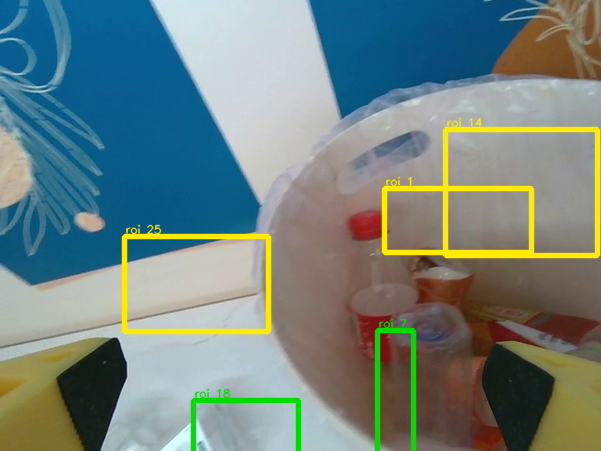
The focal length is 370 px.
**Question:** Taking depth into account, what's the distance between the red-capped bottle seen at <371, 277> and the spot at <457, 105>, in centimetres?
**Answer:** Approximately 15.6 centimeters

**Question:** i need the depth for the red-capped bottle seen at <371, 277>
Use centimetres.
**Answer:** Approximately 32.4 centimeters

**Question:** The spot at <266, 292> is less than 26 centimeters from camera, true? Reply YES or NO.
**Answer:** YES

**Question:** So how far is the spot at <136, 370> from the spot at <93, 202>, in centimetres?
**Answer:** Approximately 27.3 centimeters

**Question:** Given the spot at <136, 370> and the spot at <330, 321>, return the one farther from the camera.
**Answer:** The spot at <136, 370>

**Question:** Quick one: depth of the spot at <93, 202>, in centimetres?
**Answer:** Approximately 45.9 centimeters

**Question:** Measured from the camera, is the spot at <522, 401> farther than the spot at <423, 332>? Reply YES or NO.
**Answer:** NO

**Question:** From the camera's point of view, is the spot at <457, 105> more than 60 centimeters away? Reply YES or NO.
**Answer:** NO

